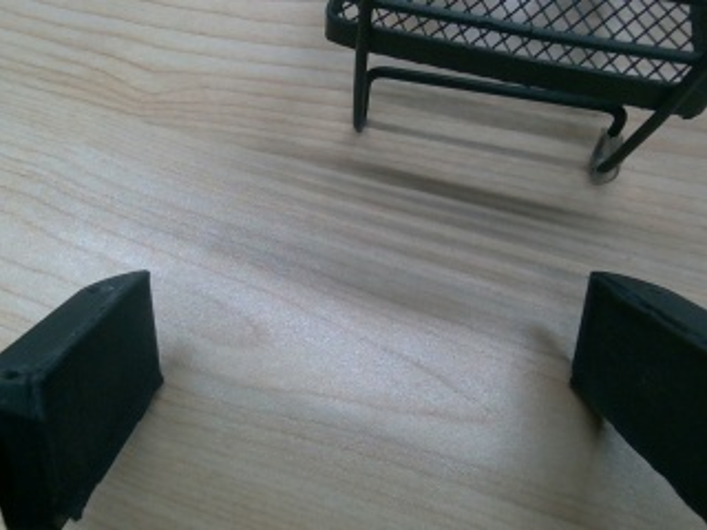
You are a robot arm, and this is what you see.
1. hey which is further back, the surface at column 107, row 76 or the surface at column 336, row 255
surface at column 107, row 76
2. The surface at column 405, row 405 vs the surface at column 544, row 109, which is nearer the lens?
surface at column 405, row 405
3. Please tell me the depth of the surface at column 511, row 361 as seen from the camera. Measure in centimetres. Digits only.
10.3
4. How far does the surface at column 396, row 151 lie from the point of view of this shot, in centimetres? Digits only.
12.8
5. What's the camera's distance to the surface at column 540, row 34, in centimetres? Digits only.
9.0
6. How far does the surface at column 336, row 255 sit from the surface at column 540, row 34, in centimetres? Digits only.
6.0
